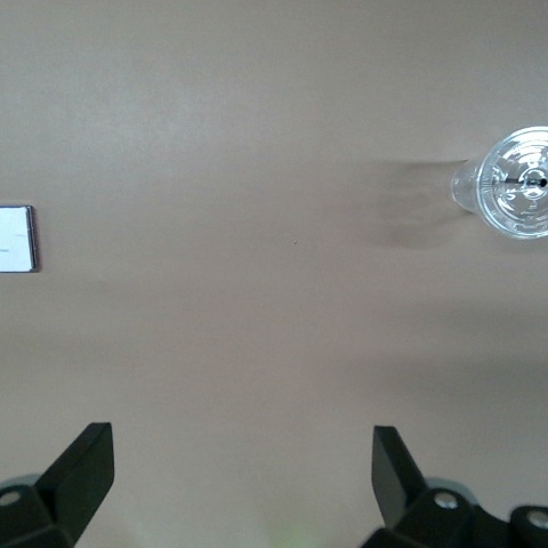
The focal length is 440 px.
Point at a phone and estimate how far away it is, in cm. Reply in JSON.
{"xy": [3, 238], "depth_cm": 56.9}
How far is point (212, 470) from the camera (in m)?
0.629
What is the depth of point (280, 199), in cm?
55.0
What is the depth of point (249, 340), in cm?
58.8
